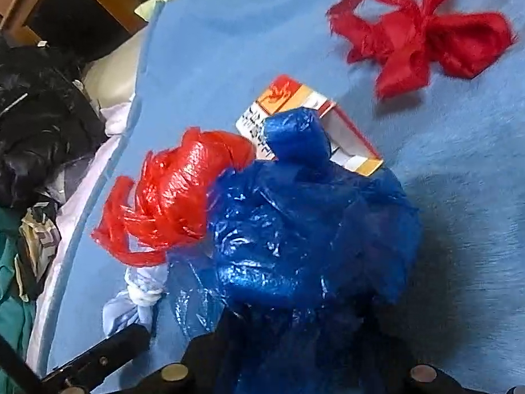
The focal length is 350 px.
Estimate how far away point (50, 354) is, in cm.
30.2
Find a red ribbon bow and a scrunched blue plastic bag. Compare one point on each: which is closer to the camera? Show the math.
Red ribbon bow: pixel (410, 36), depth ≈ 18.7 cm
Scrunched blue plastic bag: pixel (311, 240), depth ≈ 9.7 cm
Compare the depths: 9.7 < 18.7
Answer: scrunched blue plastic bag
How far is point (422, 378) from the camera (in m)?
0.074
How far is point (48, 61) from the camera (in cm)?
64.8
